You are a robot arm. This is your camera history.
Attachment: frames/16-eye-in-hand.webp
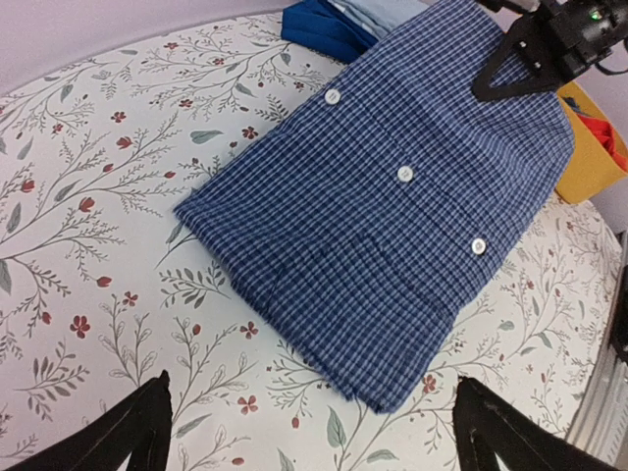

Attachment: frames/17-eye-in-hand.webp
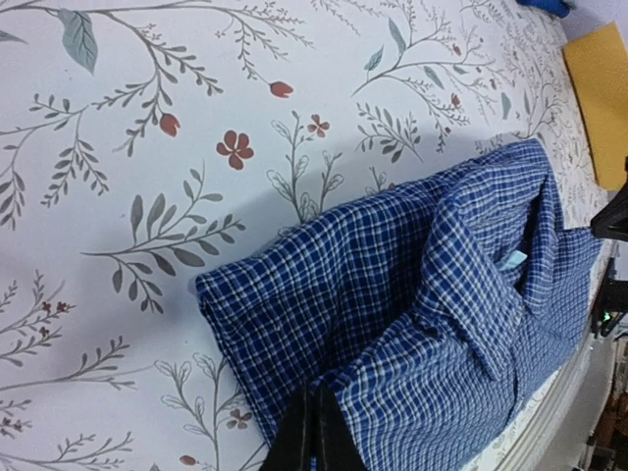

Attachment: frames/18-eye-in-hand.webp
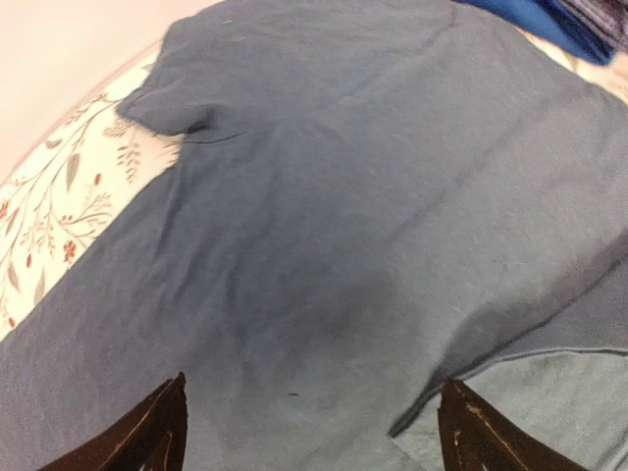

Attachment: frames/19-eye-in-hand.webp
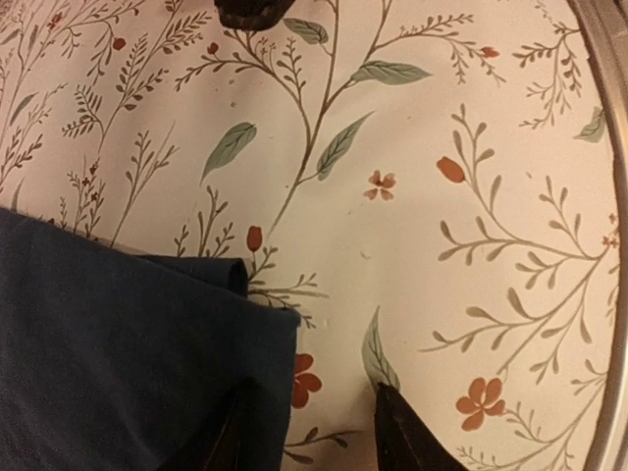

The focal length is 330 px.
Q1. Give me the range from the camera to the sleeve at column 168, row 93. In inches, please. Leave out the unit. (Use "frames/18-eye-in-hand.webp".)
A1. 8.2

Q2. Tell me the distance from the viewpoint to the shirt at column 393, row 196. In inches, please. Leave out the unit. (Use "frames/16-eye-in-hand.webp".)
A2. 9.7

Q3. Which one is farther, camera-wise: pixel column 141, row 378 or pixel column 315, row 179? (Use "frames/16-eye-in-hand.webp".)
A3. pixel column 315, row 179

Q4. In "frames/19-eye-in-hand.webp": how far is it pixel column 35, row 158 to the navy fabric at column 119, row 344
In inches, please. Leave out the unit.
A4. 4.5

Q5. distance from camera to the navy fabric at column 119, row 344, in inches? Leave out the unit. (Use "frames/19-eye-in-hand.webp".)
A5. 3.6

